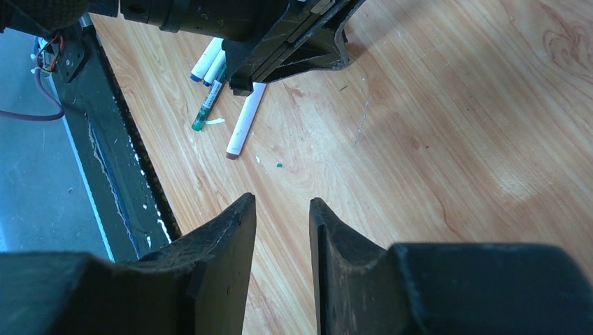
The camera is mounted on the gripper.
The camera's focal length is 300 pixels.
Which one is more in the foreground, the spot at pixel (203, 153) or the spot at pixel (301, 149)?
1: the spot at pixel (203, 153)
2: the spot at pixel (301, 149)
2

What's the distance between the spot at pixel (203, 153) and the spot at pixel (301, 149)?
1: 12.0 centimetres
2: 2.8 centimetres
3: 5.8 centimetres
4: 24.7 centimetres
1

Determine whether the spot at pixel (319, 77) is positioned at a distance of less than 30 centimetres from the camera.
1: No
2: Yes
2

